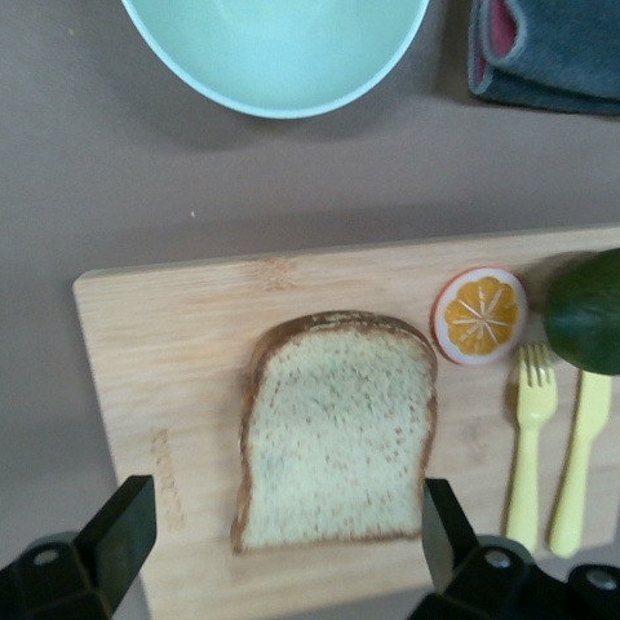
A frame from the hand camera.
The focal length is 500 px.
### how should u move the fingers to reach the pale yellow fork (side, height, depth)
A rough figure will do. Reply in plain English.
14cm to the right, 1cm up and 13cm forward in the gripper frame.

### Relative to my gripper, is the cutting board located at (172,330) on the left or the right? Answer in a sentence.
The answer is left.

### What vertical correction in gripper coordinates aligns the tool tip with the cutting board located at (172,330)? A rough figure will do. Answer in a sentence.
For the arm to point straight at the cutting board located at (172,330), its up/down shift in the tool frame is 4cm up.

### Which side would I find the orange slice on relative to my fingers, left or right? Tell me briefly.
From what I can see, right.

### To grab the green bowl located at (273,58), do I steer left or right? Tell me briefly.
Confirmed: left.

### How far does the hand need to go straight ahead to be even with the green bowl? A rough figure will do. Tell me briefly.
Estimated 8cm.

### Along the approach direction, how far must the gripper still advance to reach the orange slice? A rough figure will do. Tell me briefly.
Roughly 12cm.

